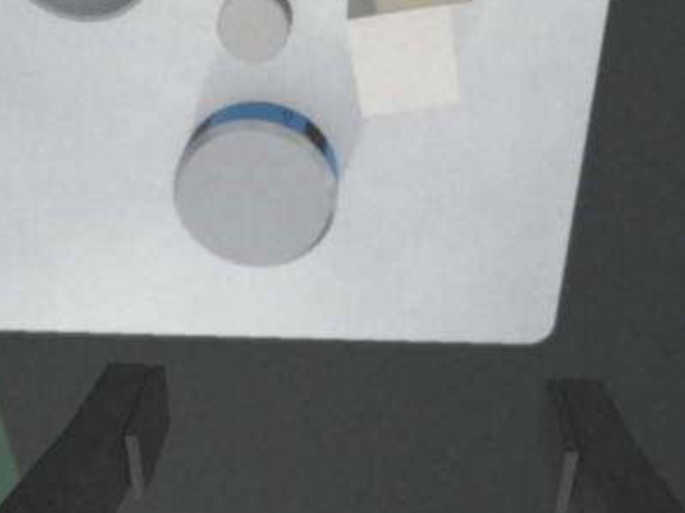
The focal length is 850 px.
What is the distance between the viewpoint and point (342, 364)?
1.743ft

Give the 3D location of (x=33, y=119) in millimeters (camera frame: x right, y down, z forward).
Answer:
(-164, -73, 452)

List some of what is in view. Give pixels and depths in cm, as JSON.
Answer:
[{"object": "block", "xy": [400, 57], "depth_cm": 38.4}, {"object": "can", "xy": [256, 184], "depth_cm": 43.0}, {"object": "cylinder", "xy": [254, 21], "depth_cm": 39.8}]

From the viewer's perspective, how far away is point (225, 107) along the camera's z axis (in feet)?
1.445

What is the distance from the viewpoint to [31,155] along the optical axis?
18.23 inches

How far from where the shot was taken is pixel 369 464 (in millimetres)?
573

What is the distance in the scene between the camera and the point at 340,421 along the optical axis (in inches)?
21.83

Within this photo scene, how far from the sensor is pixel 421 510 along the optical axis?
594 millimetres

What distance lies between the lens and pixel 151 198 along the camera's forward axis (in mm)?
475

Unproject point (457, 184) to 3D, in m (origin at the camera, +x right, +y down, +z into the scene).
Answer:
(0.063, -0.040, 0.466)

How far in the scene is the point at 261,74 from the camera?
0.437m
